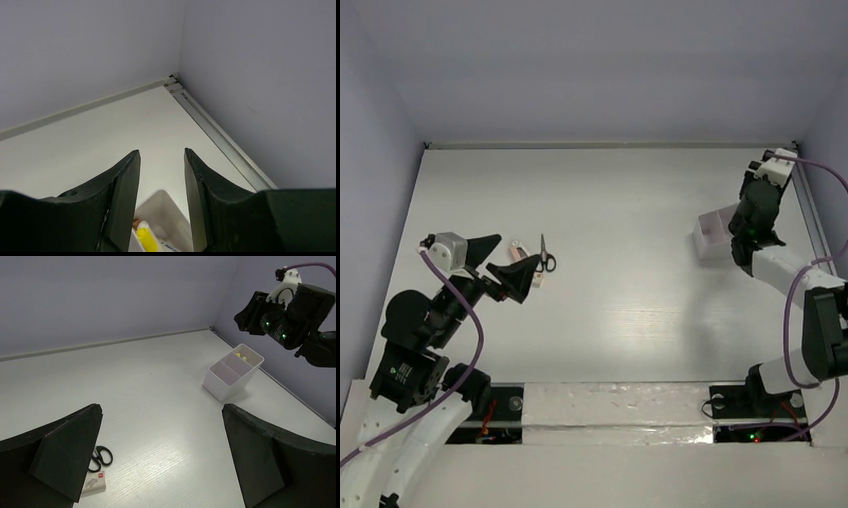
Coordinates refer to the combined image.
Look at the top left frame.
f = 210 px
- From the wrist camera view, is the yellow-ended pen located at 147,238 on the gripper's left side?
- Yes
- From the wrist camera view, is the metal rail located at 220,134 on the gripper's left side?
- No
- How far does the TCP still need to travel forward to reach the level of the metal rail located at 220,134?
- 20.9 cm
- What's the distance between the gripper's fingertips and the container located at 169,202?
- 9.6 cm
